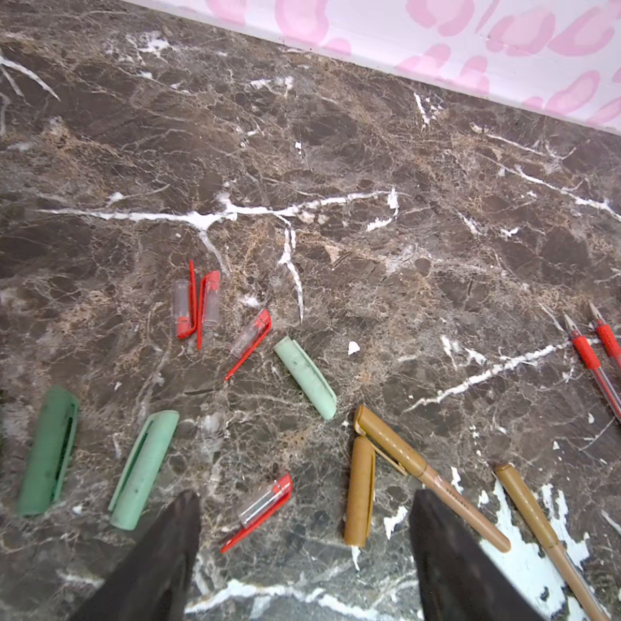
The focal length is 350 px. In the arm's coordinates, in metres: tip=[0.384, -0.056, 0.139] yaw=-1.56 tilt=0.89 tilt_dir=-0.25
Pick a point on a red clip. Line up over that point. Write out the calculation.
Red clip: at (258, 504)
Spot straight below the gripper: (240, 481)
Offset right in the picture ≈ 0.010 m
Offset up in the picture ≈ -0.012 m
Picture right, in the arm's axes = (cos(yaw), sin(yaw)) = (cos(-1.56), sin(-1.56)) = (0.011, -1.000)
Picture up, in the arm's axes = (-sin(yaw), cos(yaw)) = (1.000, 0.011)
Move = offset right · picture right + offset up · picture up = 0.010 · (0.011, -1.000) + (-0.012) · (1.000, 0.011) = (-0.012, -0.010) m
Goal = tip + move = (0.384, -0.056) + (-0.012, -0.010) = (0.372, -0.066) m
Distance to move = √((-0.012)² + (-0.010)²) = 0.016 m
Lined up to begin with (within 0.02 m)? 0.016 < 0.02, so yes
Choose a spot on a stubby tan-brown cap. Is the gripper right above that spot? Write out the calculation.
Stubby tan-brown cap: at (360, 491)
Spot straight below the gripper: (240, 481)
Offset right in the picture ≈ 0.074 m
Offset up in the picture ≈ -0.007 m
Picture right, in the arm's axes = (cos(yaw), sin(yaw)) = (cos(-1.56), sin(-1.56)) = (0.011, -1.000)
Picture up, in the arm's axes = (-sin(yaw), cos(yaw)) = (1.000, 0.011)
Move = offset right · picture right + offset up · picture up = 0.074 · (0.011, -1.000) + (-0.007) · (1.000, 0.011) = (-0.006, -0.074) m
Goal = tip + move = (0.384, -0.056) + (-0.006, -0.074) = (0.378, -0.130) m
Distance to move = √((-0.006)² + (-0.074)²) = 0.074 m
Lined up (within 0.02 m)? 0.074 ≥ 0.02, so no
